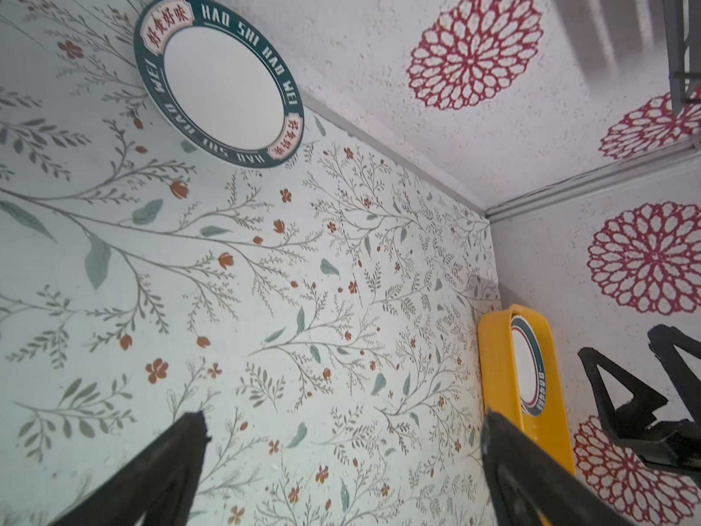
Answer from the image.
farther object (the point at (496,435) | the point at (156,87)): the point at (156,87)
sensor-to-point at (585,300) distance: 667 millimetres
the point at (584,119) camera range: 523 millimetres
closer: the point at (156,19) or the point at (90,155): the point at (90,155)
